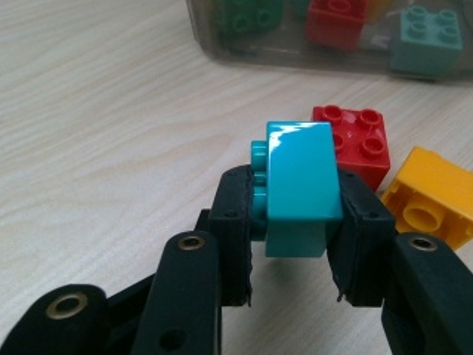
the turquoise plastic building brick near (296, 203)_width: 0.9 inches
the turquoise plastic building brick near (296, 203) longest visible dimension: 1.6 inches
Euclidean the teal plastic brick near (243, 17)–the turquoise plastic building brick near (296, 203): 4.8 inches
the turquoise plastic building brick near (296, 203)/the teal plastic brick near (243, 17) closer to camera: the turquoise plastic building brick
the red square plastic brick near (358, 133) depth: 5.5 inches
